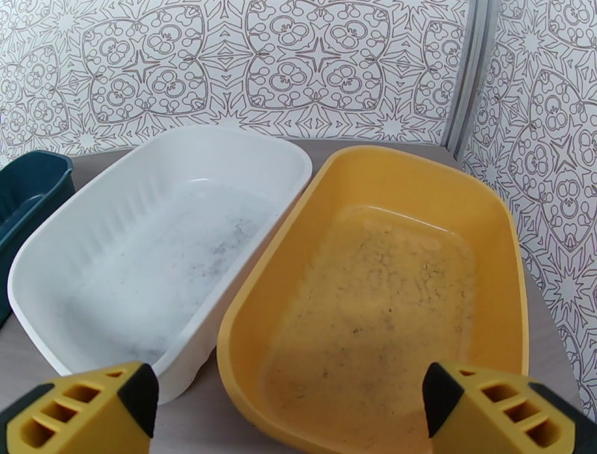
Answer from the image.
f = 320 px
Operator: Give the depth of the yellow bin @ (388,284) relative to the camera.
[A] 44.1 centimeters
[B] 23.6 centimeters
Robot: B
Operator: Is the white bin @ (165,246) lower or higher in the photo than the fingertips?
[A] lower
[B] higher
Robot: B
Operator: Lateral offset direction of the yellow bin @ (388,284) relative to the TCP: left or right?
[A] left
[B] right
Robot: B
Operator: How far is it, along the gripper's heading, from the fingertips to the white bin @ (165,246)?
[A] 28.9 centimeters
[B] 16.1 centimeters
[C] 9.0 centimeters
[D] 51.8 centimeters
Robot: B
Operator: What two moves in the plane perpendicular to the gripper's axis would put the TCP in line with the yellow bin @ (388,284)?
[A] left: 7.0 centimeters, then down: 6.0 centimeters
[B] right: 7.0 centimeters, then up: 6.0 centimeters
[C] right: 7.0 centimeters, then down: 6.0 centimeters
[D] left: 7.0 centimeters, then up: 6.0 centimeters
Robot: C
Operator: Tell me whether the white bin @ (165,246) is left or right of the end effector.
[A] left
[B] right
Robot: A
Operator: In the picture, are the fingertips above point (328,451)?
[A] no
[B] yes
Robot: B
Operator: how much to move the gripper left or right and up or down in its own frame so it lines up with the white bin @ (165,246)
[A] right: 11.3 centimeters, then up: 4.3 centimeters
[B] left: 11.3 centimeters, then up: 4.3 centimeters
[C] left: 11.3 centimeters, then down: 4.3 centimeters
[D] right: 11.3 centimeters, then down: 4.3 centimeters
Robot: C
